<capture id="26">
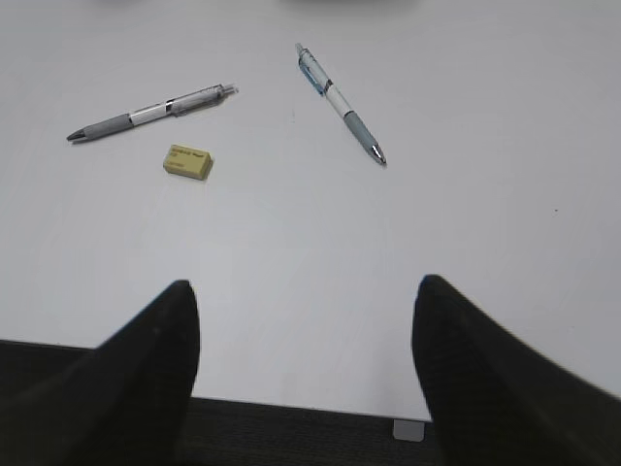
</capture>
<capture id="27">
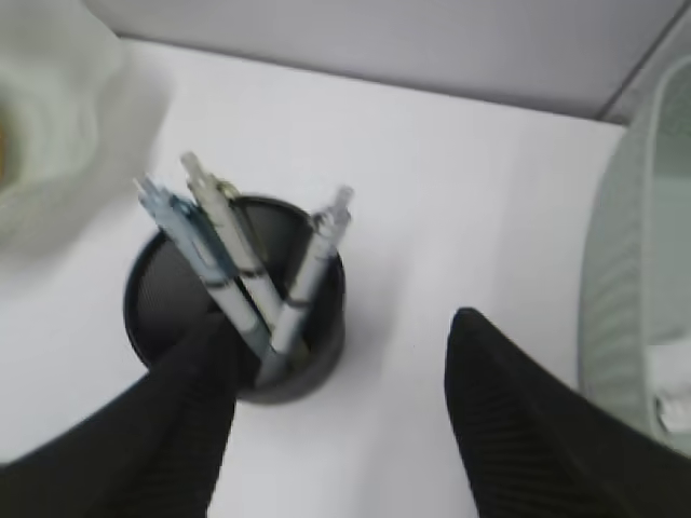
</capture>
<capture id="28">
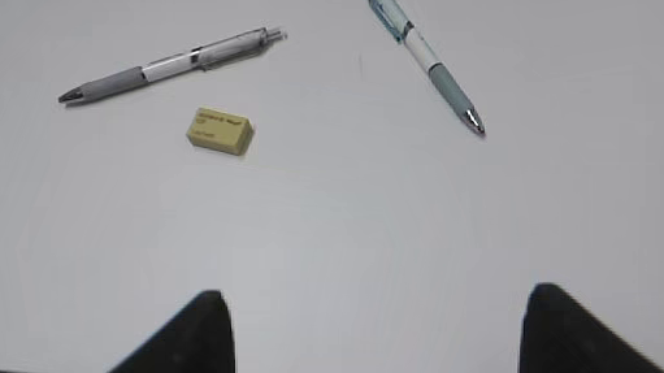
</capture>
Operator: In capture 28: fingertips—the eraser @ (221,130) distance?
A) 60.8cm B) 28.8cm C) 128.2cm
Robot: B)
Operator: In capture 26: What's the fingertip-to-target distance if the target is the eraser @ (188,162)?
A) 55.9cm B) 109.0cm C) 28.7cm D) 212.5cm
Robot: C)
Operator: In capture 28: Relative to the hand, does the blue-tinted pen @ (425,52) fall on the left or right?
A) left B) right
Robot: B)
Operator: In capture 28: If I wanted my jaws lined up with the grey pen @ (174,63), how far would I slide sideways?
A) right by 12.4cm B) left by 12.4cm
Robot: B)
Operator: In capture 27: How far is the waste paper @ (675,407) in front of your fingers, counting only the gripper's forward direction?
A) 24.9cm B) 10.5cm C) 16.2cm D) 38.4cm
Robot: B)
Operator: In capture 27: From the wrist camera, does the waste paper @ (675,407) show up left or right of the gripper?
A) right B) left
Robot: A)
